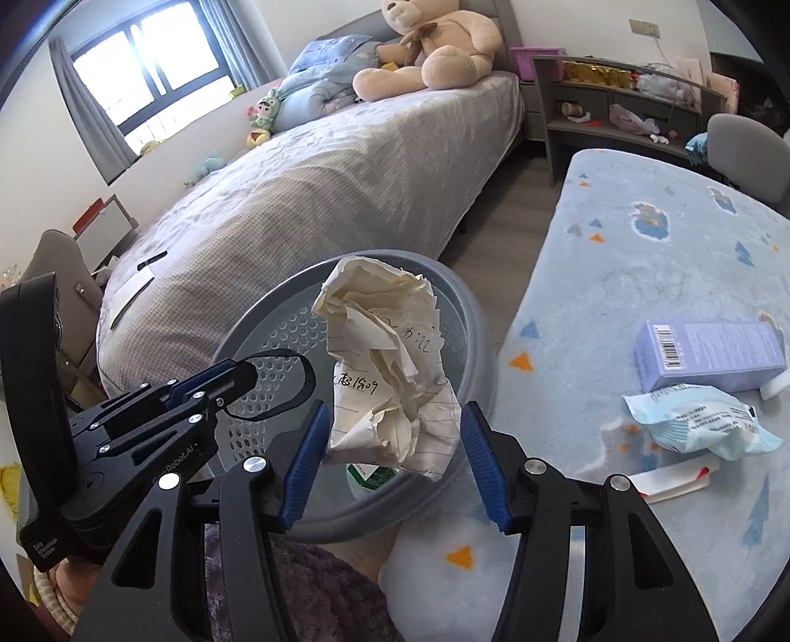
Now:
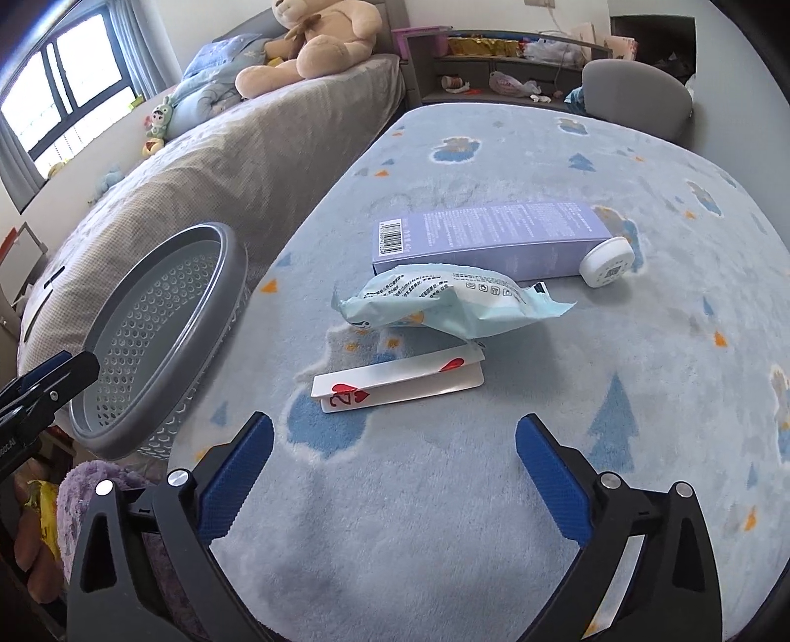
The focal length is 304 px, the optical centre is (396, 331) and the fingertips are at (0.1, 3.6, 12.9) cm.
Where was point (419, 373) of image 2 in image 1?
[685, 480]
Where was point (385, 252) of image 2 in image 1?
[669, 366]
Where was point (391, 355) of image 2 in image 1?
[654, 458]
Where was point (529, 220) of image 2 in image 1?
[746, 343]
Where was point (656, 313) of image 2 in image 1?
out of view
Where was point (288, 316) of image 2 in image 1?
[554, 404]
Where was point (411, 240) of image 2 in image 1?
[684, 355]
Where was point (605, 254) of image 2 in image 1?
[784, 381]
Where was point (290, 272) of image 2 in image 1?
[542, 348]
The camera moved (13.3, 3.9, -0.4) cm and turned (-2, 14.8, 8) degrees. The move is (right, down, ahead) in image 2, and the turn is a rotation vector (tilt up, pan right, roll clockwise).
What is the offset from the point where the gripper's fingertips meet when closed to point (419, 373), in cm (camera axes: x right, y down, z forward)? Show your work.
Match in image 1: (685, 480)
Lens distortion: too large to triangulate
Estimated depth ≈ 14.2 cm
Right of the camera = (x - centre x) · depth / focal length = (419 - 396) · 14.2 / 304 = 1.1 cm
Down from the camera = (y - centre y) · depth / focal length = (373 - 331) · 14.2 / 304 = 2.0 cm
Offset = (right, down, depth) - fingertips = (1.1, 2.0, 14.2) - (0.1, 3.6, 12.9) = (1.0, -1.6, 1.3) cm
Is that point where the fingertips would close? no
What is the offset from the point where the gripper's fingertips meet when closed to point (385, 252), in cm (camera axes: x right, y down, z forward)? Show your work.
Match in image 1: (669, 366)
Lens distortion: too large to triangulate
Estimated depth ≈ 16.8 cm
Right of the camera = (x - centre x) · depth / focal length = (385 - 396) · 16.8 / 304 = -0.6 cm
Down from the camera = (y - centre y) · depth / focal length = (252 - 331) · 16.8 / 304 = -4.4 cm
Offset = (right, down, depth) - fingertips = (-0.6, -4.4, 16.8) - (0.1, 3.6, 12.9) = (-0.7, -8.0, 3.9) cm
Is that point where the fingertips would close? no
